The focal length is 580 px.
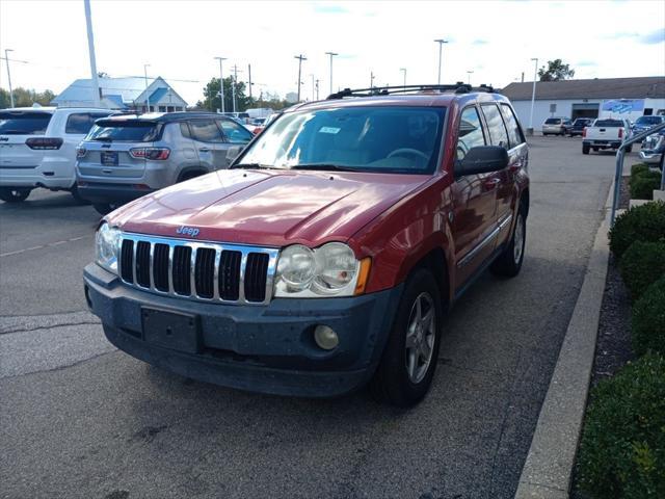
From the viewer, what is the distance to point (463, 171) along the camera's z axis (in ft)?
13.1

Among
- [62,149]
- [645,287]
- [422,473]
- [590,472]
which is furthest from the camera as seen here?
[62,149]

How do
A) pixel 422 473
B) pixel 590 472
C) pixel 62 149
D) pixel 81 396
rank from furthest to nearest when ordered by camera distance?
1. pixel 62 149
2. pixel 81 396
3. pixel 422 473
4. pixel 590 472

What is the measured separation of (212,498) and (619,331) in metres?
3.43

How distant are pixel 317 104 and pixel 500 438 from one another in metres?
3.08

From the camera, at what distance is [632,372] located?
2.71 metres

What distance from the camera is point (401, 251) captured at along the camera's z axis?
3.05 m

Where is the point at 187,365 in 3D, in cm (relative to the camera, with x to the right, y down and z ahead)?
(-78, 62, 312)

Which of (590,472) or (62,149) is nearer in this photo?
(590,472)

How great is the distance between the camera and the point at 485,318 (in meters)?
5.02

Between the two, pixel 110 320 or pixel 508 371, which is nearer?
pixel 110 320

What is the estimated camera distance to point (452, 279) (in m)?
3.86

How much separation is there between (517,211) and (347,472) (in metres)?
4.02

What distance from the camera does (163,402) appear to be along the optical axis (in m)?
3.59

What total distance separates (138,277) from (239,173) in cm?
141

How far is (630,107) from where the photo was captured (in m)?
59.5

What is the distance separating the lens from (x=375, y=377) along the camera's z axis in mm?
3213

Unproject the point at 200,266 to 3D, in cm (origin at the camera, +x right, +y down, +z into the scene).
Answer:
(-68, 9, 299)

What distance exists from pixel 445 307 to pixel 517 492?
1.39 meters

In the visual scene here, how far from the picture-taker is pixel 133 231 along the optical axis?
3.29 metres

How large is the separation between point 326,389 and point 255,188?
4.77 ft

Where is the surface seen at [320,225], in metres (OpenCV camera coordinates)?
(-0.06, -0.13, 2.99)
